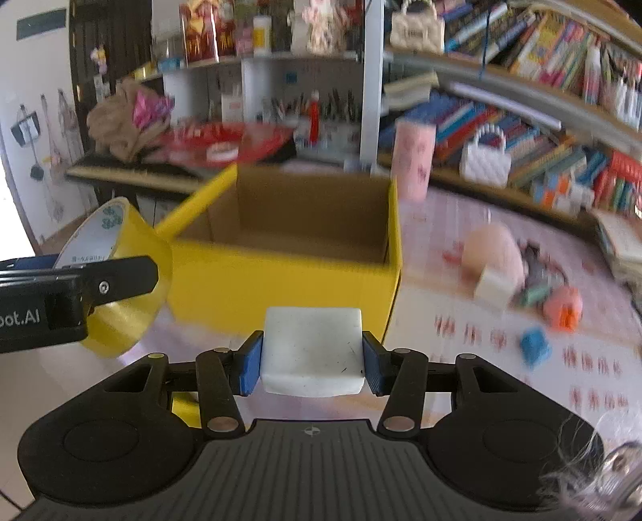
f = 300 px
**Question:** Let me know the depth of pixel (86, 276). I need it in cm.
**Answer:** 8.4 centimeters or so.

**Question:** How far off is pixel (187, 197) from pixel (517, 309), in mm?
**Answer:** About 689 millimeters apart.

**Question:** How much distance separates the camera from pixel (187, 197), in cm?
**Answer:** I'd estimate 64.3 centimeters.

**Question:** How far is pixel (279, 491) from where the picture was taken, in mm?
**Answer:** About 38 millimeters.

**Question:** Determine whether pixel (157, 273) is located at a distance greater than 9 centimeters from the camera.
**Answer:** Yes.

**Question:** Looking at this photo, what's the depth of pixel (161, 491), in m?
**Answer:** Depth: 0.034 meters.

